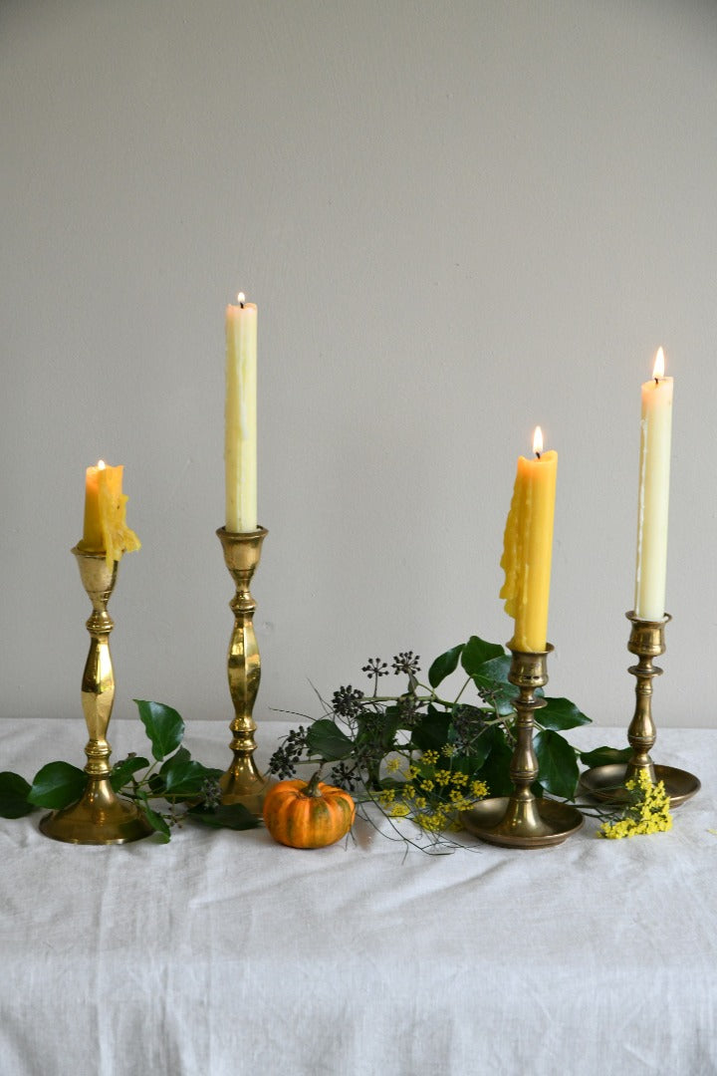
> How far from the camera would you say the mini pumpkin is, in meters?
1.18
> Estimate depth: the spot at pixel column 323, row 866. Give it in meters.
1.16
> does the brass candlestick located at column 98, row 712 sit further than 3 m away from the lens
No.
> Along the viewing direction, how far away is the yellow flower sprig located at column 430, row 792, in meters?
1.24
